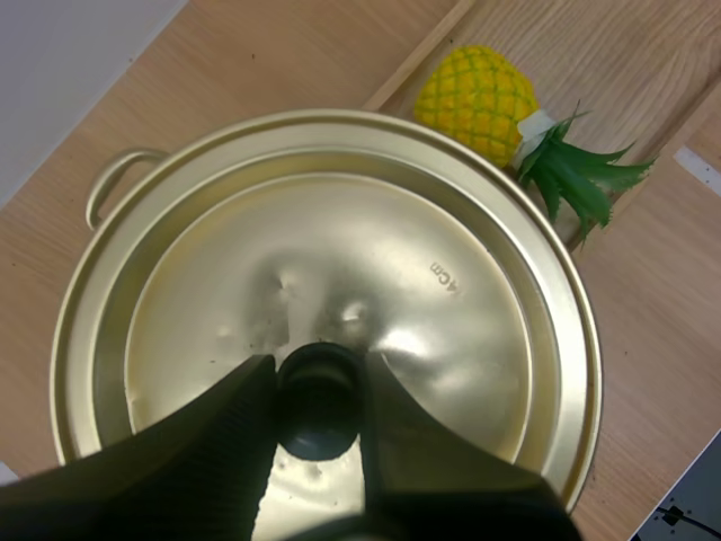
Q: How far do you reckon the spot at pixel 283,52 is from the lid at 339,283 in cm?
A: approx. 21.9 centimetres
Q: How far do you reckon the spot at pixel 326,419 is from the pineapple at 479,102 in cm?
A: approx. 17.9 centimetres
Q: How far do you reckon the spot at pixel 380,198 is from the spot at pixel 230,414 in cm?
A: approx. 8.2 centimetres
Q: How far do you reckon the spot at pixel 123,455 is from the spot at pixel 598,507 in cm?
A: approx. 30.0 centimetres
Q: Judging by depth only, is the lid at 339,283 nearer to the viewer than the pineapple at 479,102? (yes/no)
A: yes
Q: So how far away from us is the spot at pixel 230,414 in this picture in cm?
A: approx. 8.8 centimetres
